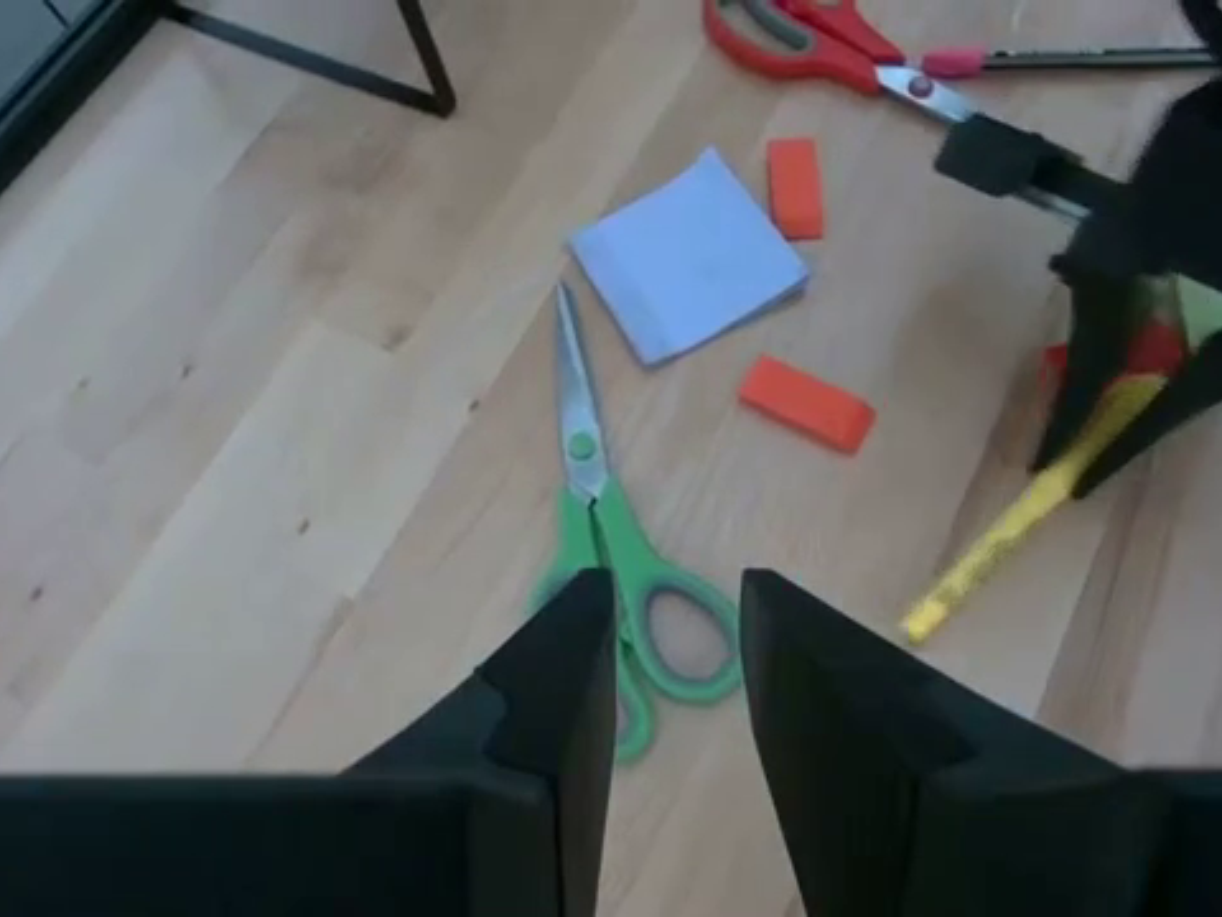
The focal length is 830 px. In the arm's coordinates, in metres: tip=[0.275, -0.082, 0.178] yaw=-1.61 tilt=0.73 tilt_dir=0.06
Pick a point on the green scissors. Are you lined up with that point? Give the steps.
Green scissors: pixel (602, 533)
Where the gripper would land if lowered vertically: (687, 723)
Gap right in the image ≈ -0.030 m
Gap up in the image ≈ 0.068 m
Image right, in the arm's axes = (cos(yaw), sin(yaw)) = (cos(-1.61), sin(-1.61)) = (-0.039, -0.999)
Image up, in the arm's axes = (-sin(yaw), cos(yaw)) = (0.999, -0.039)
Move = gap right × image right + gap up × image up = -0.030 × (-0.039, -0.999) + 0.068 × (0.999, -0.039) = (0.069, 0.027) m
Target = tip + move = (0.275, -0.082) + (0.069, 0.027) = (0.344, -0.055) m
Distance to move = √(0.069² + 0.027²) = 0.074 m
Lined up (within 0.02 m)? 0.074 ≥ 0.02, so no
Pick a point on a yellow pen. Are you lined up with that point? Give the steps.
Yellow pen: pixel (1047, 492)
Where the gripper would land if lowered vertically: (687, 723)
Gap right in the image ≈ 0.129 m
Gap up in the image ≈ 0.074 m
Image right, in the arm's axes = (cos(yaw), sin(yaw)) = (cos(-1.61), sin(-1.61)) = (-0.039, -0.999)
Image up, in the arm's axes = (-sin(yaw), cos(yaw)) = (0.999, -0.039)
Move = gap right × image right + gap up × image up = 0.129 × (-0.039, -0.999) + 0.074 × (0.999, -0.039) = (0.069, -0.132) m
Target = tip + move = (0.275, -0.082) + (0.069, -0.132) = (0.344, -0.214) m
Distance to move = √(0.069² + (-0.132)²) = 0.149 m
Lined up (within 0.02 m)? 0.149 ≥ 0.02, so no
